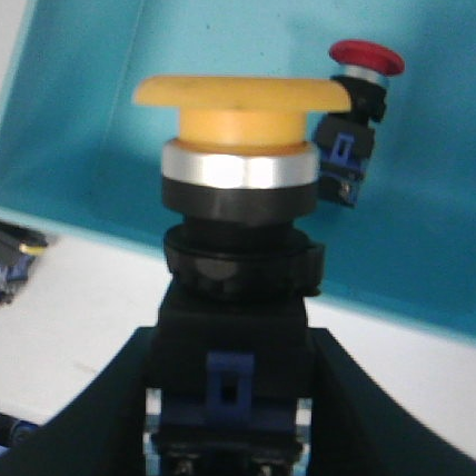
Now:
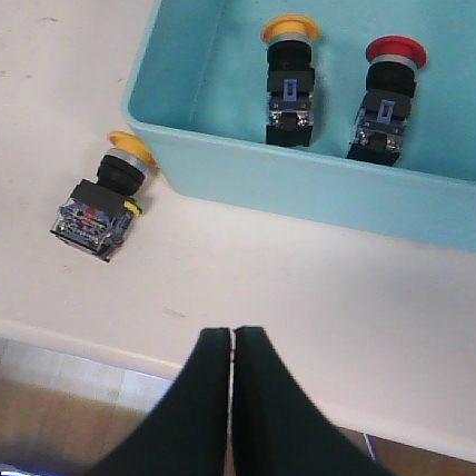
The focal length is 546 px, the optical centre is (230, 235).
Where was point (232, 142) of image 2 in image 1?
[119, 243]
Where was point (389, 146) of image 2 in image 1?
[343, 193]
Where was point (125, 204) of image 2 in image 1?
[21, 247]
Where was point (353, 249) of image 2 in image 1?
hidden
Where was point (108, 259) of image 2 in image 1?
[10, 301]
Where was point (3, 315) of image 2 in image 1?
out of view
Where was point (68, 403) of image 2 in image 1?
hidden
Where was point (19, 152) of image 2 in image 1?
out of view
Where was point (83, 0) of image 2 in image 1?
out of view
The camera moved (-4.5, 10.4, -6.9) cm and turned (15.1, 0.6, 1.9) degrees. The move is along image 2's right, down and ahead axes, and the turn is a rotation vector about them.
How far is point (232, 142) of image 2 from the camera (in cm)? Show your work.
Match in image 1: (119, 243)
Lens distortion: small
With the camera's turn undone = (119, 243) rotated by (-15.1, -0.6, -1.9) degrees = (111, 395)
Shift in y = 395 - 142 = 253 px
Pixels from centre = 395 - 235 = 160 px
Depth = (focal length · move down - pixels from centre · move ahead) / shift = (546 · 10.4 - 160 · (-6.9)) / 253 = (5678.4 - (-1104)) / 253 = 6782.4 / 253 = 26.8 cm
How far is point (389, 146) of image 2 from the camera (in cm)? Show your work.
Match in image 1: (343, 193)
Lens distortion: small
With the camera's turn undone = (343, 193) rotated by (-15.1, -0.6, -1.9) degrees = (339, 334)
Shift in y = 334 - 146 = 188 px
Pixels from centre = 334 - 235 = 99 px
Depth = (focal length · move down - pixels from centre · move ahead) / shift = (546 · 10.4 - 99 · (-6.9)) / 188 = (5678.4 - (-683.1)) / 188 = 6361.5 / 188 = 33.8 cm
